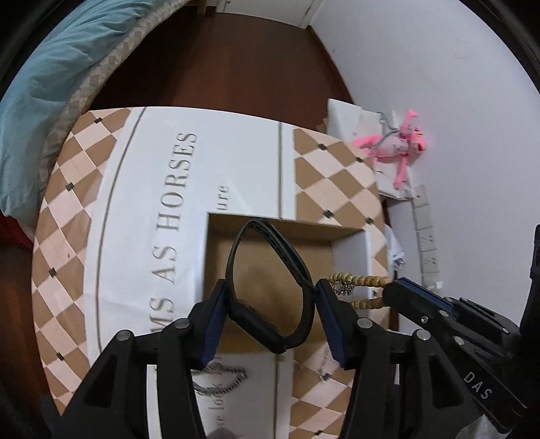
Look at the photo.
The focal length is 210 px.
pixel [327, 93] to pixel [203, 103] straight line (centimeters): 80
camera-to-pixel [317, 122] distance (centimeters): 99
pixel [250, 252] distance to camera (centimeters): 24
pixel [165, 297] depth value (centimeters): 20
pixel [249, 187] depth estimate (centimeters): 27
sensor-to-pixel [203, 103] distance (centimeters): 79
